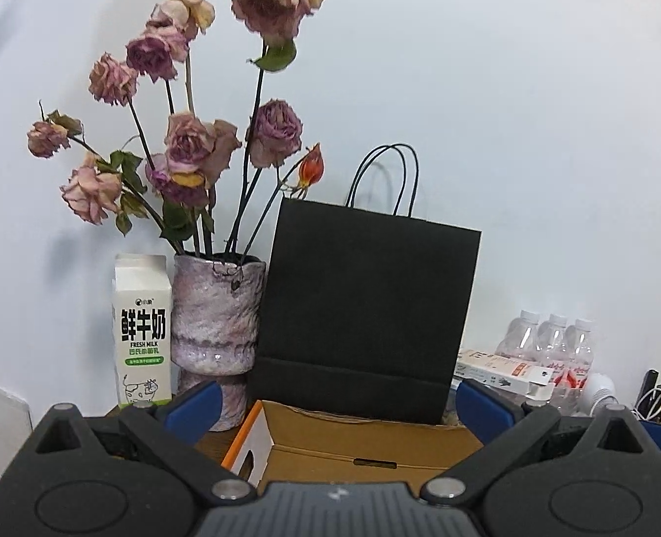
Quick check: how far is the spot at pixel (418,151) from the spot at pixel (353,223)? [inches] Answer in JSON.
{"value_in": 7.7}

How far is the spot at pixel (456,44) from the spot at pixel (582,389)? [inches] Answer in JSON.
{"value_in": 25.7}

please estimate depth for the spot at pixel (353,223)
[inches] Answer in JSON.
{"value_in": 17.6}

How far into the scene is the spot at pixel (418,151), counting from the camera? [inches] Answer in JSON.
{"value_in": 21.5}

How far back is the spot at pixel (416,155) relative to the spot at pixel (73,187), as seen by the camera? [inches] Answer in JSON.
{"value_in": 9.3}

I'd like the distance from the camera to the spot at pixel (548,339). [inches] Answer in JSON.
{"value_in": 21.7}

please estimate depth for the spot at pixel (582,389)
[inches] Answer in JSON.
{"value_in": 20.7}

